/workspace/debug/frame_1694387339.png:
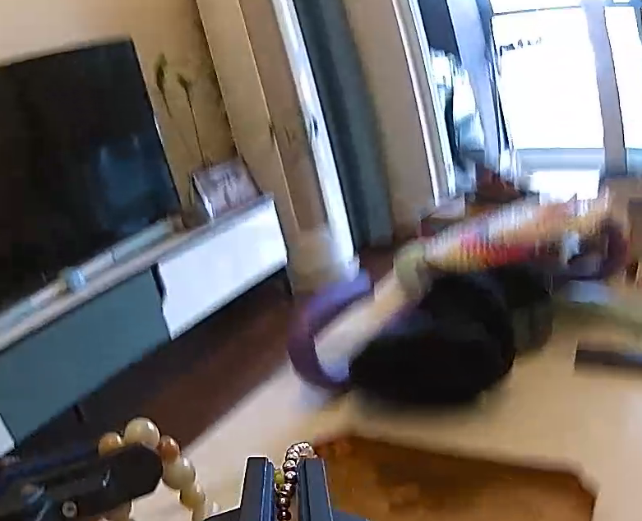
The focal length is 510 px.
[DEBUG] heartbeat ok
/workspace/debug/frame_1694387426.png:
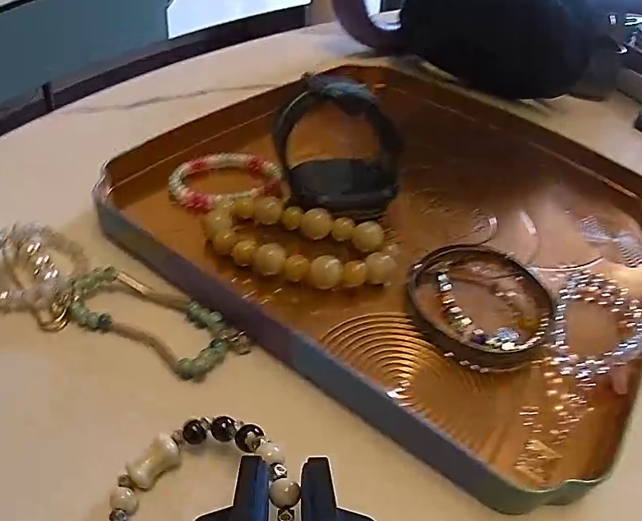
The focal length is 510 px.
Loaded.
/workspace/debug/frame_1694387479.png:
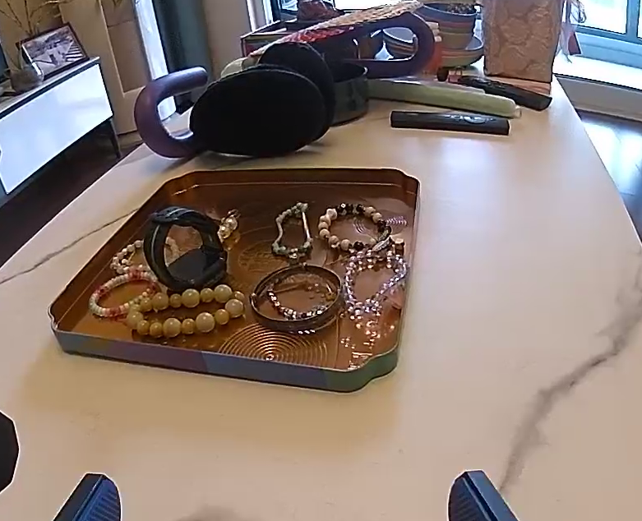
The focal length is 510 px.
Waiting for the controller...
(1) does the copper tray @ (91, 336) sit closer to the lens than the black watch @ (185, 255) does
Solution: yes
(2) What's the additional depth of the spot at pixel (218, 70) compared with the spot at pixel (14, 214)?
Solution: The spot at pixel (218, 70) sits 0.79 meters further back.
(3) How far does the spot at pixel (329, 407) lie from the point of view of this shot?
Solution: I'd estimate 0.27 meters.
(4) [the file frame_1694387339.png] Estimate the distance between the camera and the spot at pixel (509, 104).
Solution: The camera is 3.33 meters from the spot at pixel (509, 104).
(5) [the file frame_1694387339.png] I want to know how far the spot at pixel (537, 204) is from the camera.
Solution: I'd estimate 0.62 meters.
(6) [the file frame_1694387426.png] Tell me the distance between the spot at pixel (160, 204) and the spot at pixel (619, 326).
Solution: Close to 0.23 meters.
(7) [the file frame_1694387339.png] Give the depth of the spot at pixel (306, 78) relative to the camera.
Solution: About 1.87 meters from the camera.
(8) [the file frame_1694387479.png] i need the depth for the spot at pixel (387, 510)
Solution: Looks like 0.22 meters.
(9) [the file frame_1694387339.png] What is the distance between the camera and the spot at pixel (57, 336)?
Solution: Looks like 1.13 meters.
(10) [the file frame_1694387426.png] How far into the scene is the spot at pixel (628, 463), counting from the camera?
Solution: I'd estimate 0.15 meters.
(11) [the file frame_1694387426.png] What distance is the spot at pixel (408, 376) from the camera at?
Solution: Looks like 0.18 meters.
